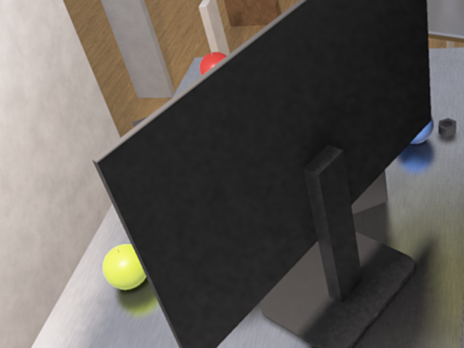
Between the nut @ (x=447, y=127) and the monitor @ (x=278, y=175), the one lying at greater depth is the nut.
distance from the nut @ (x=447, y=127) to the monitor @ (x=278, y=175) is roughly 56.7 cm
The distance between the lens and the point at (x=307, y=1) is 78.7 cm.
